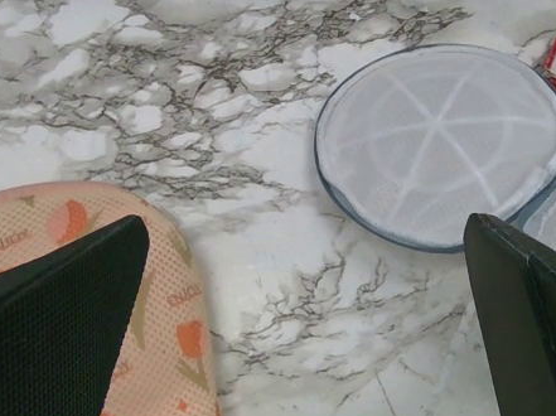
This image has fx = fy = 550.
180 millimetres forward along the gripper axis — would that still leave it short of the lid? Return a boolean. False
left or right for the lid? Right.
